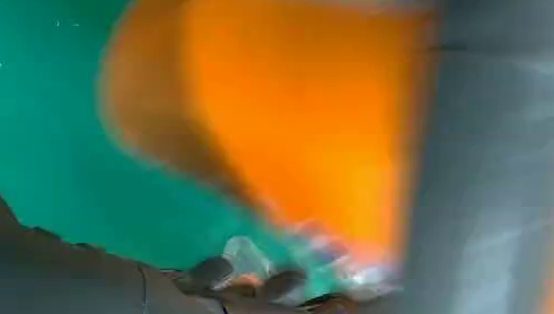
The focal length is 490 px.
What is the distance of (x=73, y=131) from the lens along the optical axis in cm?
24.5

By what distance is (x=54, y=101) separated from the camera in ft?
0.768

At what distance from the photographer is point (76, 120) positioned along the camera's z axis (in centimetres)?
24.3

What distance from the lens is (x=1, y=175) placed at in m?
0.236

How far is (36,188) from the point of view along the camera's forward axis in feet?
0.811
